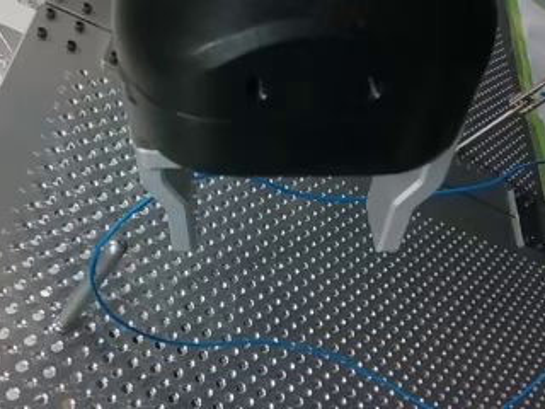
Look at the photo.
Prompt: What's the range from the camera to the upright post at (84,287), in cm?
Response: 33.5 centimetres

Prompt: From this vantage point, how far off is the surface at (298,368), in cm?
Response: 48.9 centimetres

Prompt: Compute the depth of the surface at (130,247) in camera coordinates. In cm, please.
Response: 45.6 centimetres

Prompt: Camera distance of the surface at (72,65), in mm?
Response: 513 millimetres

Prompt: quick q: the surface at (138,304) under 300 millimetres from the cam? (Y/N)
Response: N

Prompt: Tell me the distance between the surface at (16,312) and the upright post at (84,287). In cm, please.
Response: 9.0 centimetres

